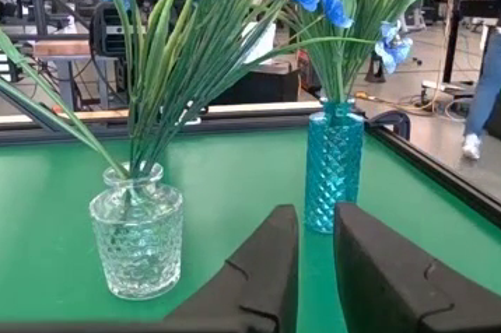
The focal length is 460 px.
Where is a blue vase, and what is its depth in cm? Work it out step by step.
Position in the image: (333, 181)
Edges: (329, 234), (338, 102)
Span in the image = √((338 - 329)² + (234 - 102)²) = 132 px
True span ≈ 13.2 cm
Distance = focal length × true span / span in the image = 460 × 13.2 / 132 = 46.0 cm
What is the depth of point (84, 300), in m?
0.359
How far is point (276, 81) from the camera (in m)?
2.621
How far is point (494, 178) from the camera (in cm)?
266.1
